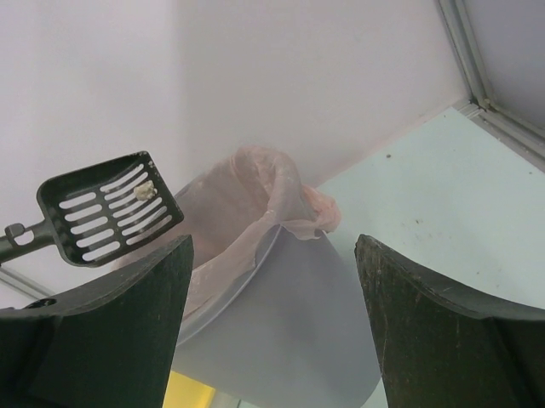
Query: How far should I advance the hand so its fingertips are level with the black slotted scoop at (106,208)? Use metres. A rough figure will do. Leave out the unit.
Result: 0.13
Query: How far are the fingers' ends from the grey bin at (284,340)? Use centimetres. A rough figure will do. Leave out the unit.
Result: 17
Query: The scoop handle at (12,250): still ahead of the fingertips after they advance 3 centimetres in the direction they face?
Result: yes
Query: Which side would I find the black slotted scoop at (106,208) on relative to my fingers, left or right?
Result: left
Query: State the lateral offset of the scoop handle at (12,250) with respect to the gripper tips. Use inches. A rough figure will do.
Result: 9 to the left
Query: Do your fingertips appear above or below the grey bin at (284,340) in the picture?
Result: above
